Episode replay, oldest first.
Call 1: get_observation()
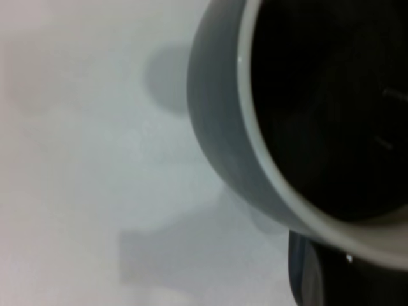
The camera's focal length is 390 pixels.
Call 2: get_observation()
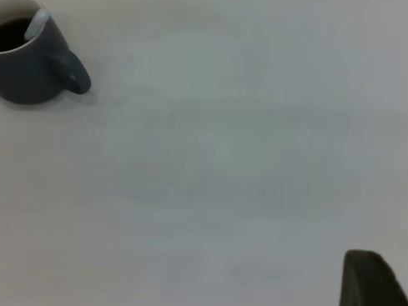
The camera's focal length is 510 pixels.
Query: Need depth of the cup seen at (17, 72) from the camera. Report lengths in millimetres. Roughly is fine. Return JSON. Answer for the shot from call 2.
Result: {"result_mm": 565}
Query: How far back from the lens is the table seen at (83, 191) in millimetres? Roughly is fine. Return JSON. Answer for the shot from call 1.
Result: {"result_mm": 237}
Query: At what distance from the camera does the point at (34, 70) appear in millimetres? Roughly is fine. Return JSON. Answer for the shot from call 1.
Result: {"result_mm": 225}
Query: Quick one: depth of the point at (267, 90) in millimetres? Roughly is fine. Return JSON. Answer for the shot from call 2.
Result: {"result_mm": 647}
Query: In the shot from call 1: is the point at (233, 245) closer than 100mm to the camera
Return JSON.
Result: {"result": false}
